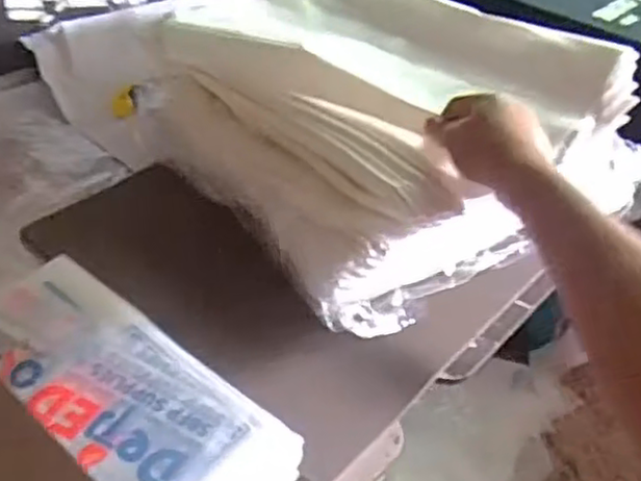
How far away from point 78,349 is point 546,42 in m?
0.570

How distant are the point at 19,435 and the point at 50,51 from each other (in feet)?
1.974

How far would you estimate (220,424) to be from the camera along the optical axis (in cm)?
51.1

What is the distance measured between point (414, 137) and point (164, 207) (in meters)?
0.246

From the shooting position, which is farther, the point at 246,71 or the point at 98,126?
the point at 98,126

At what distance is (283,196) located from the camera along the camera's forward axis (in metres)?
0.667

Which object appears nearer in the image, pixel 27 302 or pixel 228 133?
pixel 27 302

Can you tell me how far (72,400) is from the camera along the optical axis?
51.5 cm

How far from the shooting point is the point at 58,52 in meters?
0.870

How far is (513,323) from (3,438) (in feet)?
1.484

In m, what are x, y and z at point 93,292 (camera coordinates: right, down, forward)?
(-0.187, 0.042, 0.594)

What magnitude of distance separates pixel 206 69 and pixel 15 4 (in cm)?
26.5

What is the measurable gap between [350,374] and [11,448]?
0.370 m

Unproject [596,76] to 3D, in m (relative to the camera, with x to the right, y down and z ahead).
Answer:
(0.279, -0.166, 0.758)

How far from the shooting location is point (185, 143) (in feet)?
2.440

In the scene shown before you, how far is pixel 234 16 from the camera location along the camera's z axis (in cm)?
81.8

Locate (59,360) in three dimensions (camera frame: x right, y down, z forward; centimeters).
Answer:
(-19.5, 9.0, 53.8)

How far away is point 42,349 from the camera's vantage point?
54.5 cm

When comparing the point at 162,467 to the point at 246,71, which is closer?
the point at 162,467

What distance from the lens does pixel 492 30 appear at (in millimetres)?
825

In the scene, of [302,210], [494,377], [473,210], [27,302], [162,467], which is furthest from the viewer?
[494,377]

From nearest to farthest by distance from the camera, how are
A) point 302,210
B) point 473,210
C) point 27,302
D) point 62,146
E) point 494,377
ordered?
point 27,302 → point 302,210 → point 473,210 → point 62,146 → point 494,377

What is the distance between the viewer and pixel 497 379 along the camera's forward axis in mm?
1464
